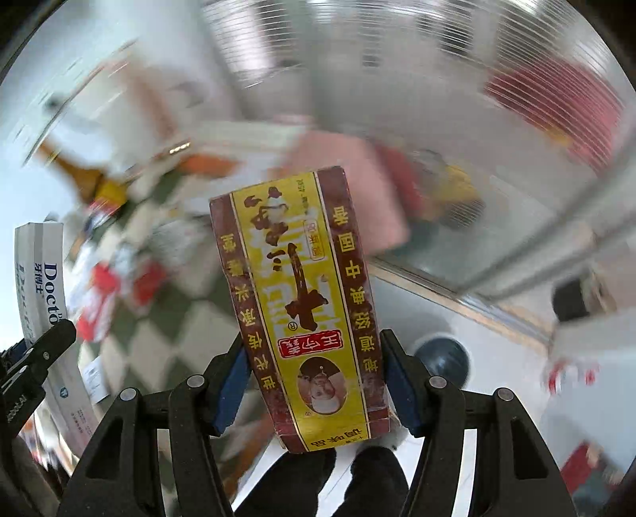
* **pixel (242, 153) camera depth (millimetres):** 352
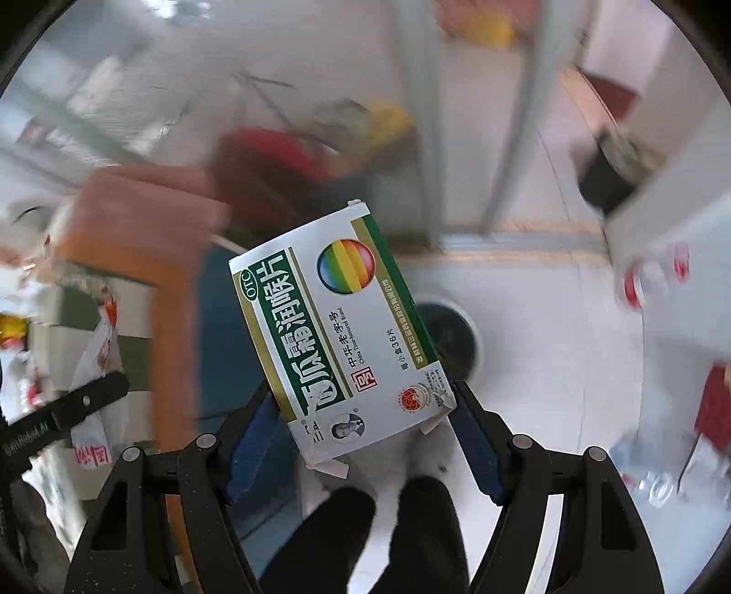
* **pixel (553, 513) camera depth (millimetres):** 624
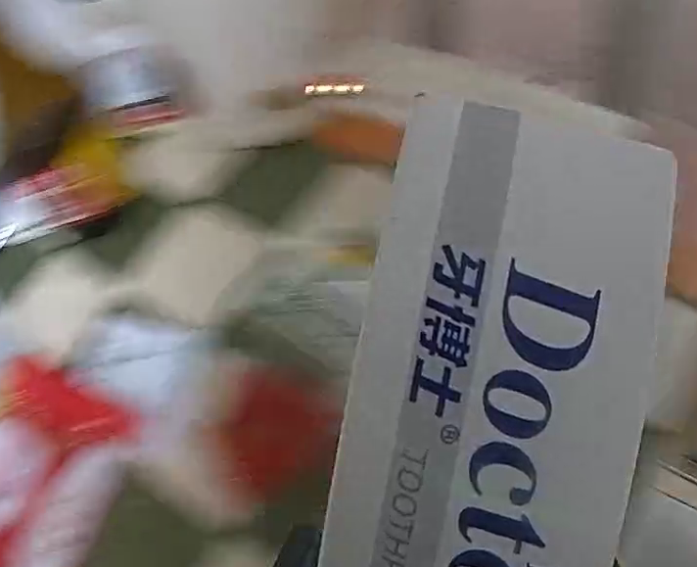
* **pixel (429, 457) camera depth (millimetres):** 83
